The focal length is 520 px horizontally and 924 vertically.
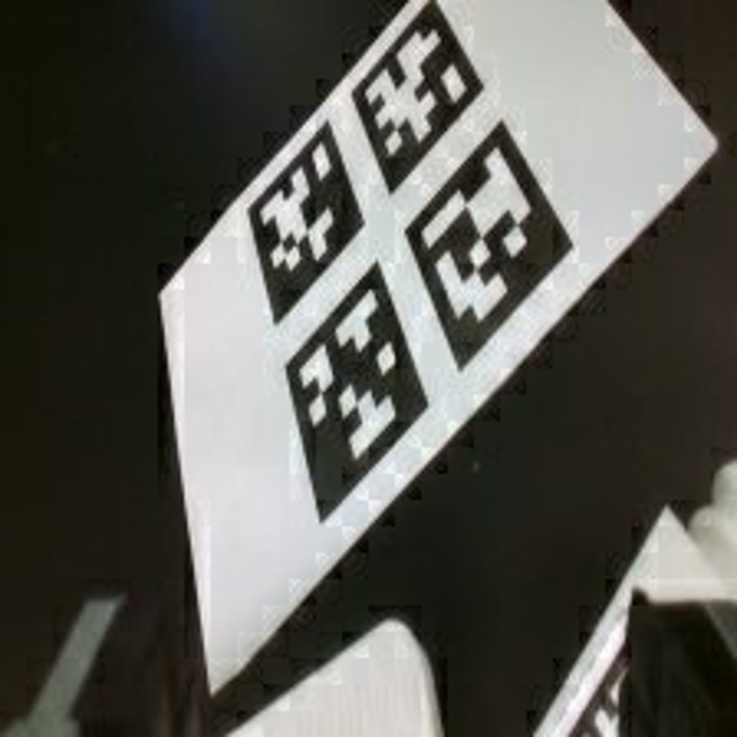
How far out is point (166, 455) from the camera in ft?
0.76

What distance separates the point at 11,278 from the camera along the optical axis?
0.33 metres

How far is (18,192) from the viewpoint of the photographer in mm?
353

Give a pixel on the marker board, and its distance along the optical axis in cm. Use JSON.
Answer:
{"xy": [396, 281], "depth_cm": 21.1}

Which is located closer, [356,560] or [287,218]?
[356,560]

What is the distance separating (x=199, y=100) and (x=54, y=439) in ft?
0.42

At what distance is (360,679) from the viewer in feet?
0.49

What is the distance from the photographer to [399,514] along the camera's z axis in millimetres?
183

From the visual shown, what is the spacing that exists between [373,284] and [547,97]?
3.21 inches

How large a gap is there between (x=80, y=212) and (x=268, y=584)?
8.17 inches

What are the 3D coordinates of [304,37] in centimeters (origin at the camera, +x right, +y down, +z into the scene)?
(-3.7, -9.8, 28.1)

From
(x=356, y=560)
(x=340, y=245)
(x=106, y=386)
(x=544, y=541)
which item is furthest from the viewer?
(x=106, y=386)

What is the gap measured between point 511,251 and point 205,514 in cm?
13.6

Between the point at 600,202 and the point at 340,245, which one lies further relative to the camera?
the point at 340,245

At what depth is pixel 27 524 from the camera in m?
0.25

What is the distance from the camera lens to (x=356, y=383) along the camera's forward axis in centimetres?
20.5

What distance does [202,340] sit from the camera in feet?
0.80

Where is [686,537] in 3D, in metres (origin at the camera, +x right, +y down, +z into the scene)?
(0.073, 0.023, 0.122)
